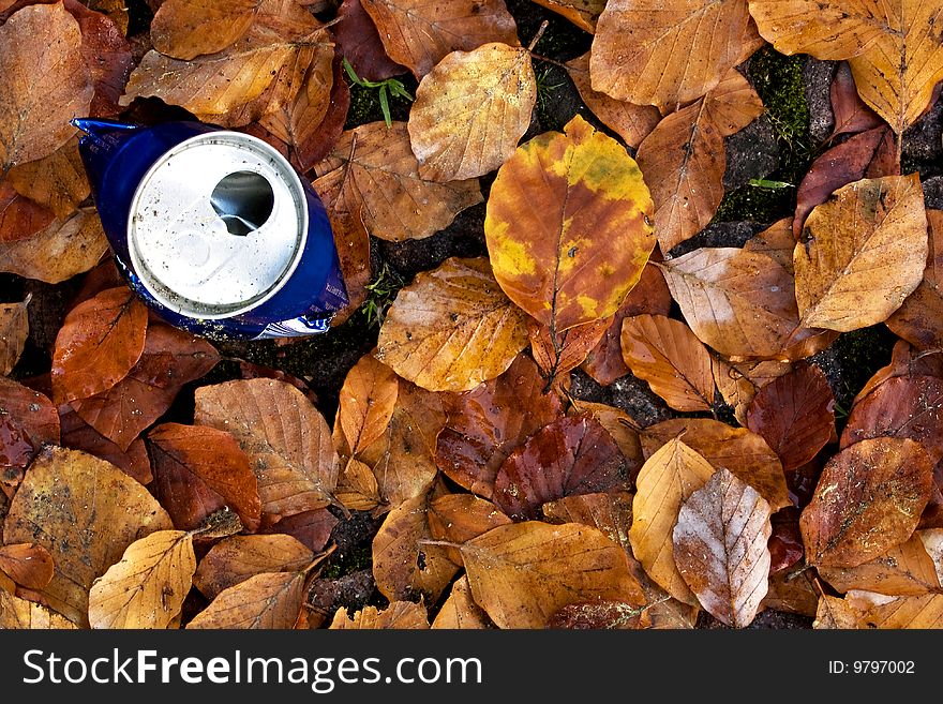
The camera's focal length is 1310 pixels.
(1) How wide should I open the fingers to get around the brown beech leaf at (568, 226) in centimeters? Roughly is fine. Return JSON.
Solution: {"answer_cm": 6}
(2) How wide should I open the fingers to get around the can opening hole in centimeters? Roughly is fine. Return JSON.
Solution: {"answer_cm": 2}
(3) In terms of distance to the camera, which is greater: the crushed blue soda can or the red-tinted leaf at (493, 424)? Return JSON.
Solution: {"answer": "red-tinted leaf"}
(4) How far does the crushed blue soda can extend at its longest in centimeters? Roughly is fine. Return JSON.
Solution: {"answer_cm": 10}
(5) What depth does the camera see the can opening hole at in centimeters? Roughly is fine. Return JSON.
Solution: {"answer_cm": 42}
